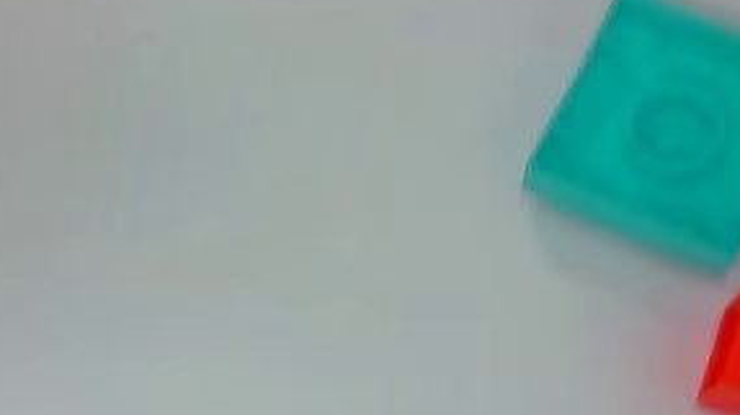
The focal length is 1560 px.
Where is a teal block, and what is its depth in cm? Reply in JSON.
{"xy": [674, 130], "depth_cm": 22.7}
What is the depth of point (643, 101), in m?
0.23
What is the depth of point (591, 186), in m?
0.23
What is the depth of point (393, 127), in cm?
23.7
